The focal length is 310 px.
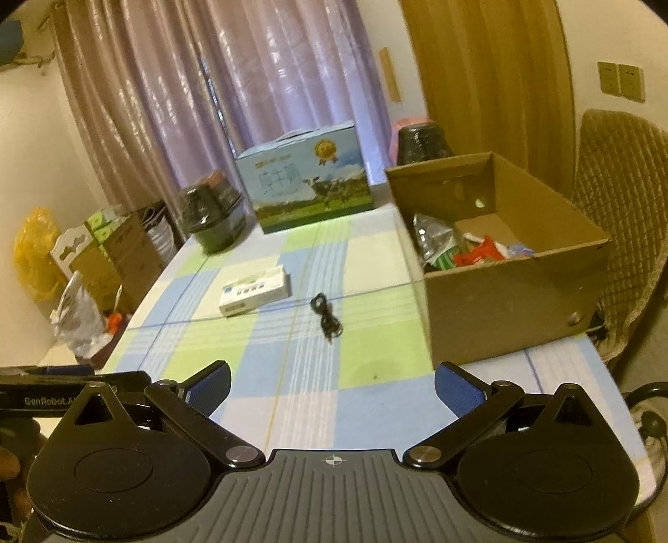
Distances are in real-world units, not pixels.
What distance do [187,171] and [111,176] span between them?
25.06 inches

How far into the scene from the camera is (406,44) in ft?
2.077

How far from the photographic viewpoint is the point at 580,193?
2.180ft

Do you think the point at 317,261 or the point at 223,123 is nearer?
the point at 317,261

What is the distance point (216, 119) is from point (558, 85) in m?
1.527

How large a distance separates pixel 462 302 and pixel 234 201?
65.0 cm

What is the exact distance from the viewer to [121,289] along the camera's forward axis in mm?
1145

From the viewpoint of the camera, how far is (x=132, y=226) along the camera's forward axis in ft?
4.238

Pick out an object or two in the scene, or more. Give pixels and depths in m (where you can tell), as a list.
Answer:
- open cardboard box (505, 288): 0.258 m
- padded chair (618, 209)
- white medicine box (256, 291): 0.515 m
- blue milk carton (305, 184): 0.667 m
- coiled black cable (327, 318)

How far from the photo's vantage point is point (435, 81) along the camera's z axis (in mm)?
646

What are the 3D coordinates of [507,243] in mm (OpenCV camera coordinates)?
(299, -78, 473)

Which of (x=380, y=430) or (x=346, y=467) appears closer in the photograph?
(x=346, y=467)

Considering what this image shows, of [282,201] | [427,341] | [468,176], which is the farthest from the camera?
[282,201]

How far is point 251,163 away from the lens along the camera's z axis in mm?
638

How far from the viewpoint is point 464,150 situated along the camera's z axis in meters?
0.754

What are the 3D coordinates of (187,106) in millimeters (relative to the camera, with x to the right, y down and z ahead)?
(-781, -979, 1344)

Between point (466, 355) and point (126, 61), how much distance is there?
2051mm

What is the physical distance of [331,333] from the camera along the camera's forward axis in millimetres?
428
